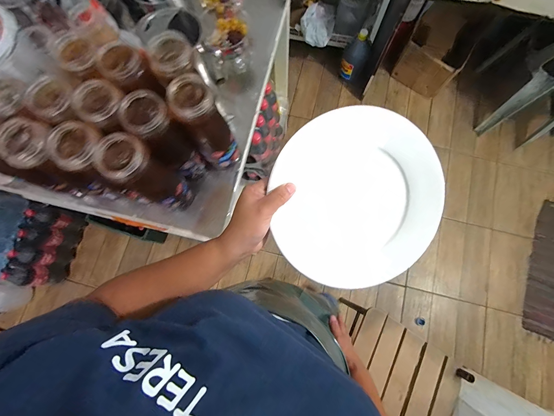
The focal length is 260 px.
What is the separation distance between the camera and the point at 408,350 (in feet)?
3.016

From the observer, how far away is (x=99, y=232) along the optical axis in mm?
1428

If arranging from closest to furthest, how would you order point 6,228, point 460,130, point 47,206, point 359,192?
point 359,192, point 6,228, point 47,206, point 460,130

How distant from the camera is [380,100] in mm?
1588

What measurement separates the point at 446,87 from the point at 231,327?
1.992 metres

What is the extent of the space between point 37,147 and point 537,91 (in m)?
1.829

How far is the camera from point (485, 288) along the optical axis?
54.69 inches

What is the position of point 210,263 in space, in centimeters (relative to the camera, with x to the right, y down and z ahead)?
(-8.8, 7.3, 34.9)

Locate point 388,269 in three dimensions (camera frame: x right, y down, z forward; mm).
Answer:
(166, 91, 393)

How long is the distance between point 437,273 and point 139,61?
1562 mm

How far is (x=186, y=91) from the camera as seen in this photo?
0.448 metres

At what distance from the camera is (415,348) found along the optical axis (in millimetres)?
923

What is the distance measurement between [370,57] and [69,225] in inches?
75.01

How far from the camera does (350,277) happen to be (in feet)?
1.294

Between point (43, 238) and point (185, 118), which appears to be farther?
point (43, 238)

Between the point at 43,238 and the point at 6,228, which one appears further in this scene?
the point at 43,238

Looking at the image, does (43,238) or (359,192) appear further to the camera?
(43,238)

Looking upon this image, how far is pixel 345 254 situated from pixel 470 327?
4.651 ft

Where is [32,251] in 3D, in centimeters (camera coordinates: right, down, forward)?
(-112.0, 20.1, 121.1)

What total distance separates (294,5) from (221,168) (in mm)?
1239

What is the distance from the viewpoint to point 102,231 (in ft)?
4.689

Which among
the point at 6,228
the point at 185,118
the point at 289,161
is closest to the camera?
the point at 289,161

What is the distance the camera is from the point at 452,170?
4.936 feet
